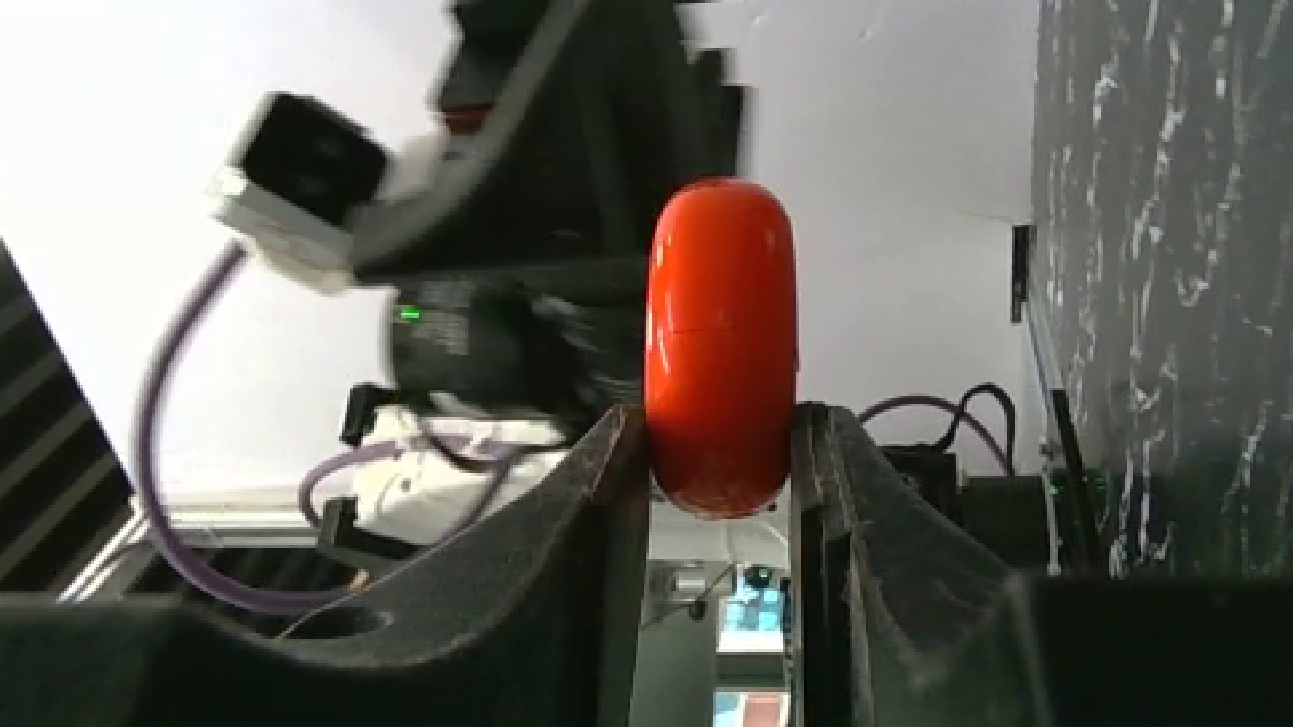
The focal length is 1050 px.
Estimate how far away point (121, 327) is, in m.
1.014
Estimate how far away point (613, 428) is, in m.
0.127
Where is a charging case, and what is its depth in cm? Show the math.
Location: (719, 319)
Endpoints: (719, 177), (719, 517)
Apparent size = 517 - 177 = 340 px
True size ≈ 4.5 cm
Depth = focal length * true size / apparent size = 1050 * 4.5 / 340 = 13.9 cm
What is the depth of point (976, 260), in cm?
88.7
